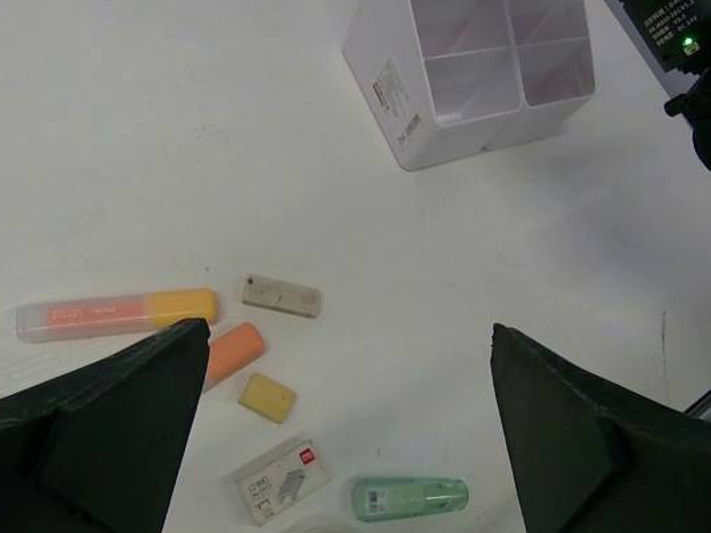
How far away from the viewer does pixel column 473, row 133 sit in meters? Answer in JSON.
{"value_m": 0.44}
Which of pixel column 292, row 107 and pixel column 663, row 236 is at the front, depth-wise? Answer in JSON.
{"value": "pixel column 292, row 107"}
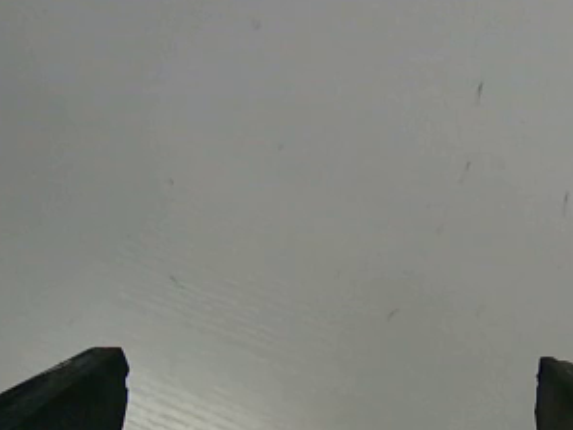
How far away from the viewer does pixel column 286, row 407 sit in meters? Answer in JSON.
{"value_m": 0.38}
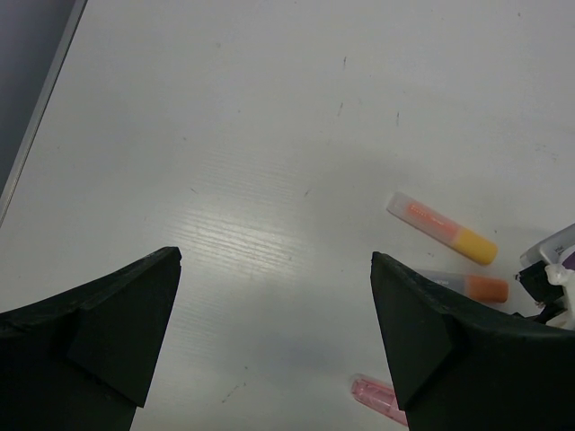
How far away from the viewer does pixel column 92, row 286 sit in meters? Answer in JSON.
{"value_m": 0.10}
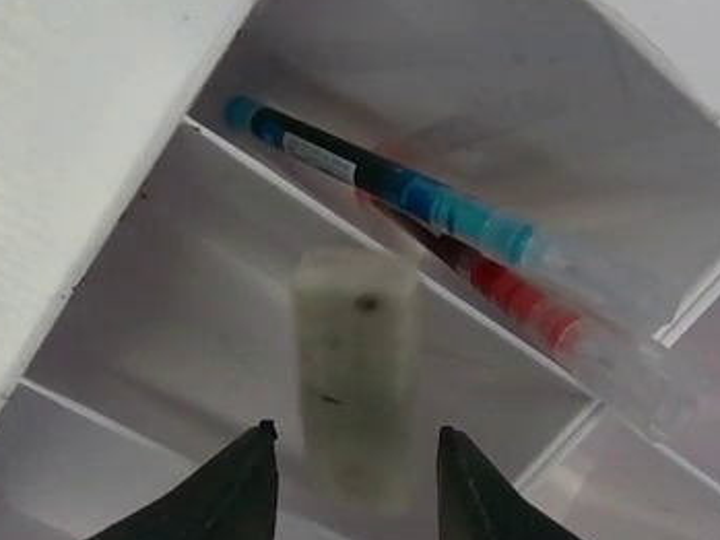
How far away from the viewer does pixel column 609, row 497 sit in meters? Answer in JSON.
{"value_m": 0.27}
